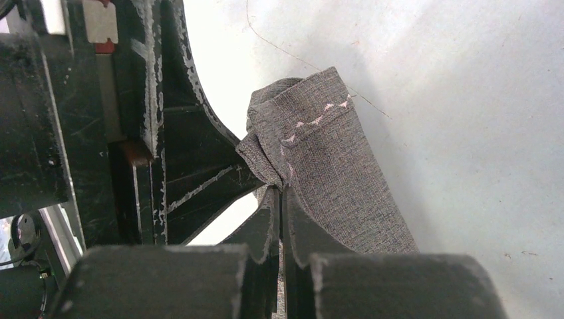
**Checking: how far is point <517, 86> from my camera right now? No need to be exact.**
0.15 m

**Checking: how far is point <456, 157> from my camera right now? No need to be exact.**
0.16 m

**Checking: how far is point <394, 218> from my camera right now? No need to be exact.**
0.16 m

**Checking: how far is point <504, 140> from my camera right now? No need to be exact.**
0.15 m

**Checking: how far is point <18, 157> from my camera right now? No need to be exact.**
0.08 m

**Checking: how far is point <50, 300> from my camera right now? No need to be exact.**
0.31 m

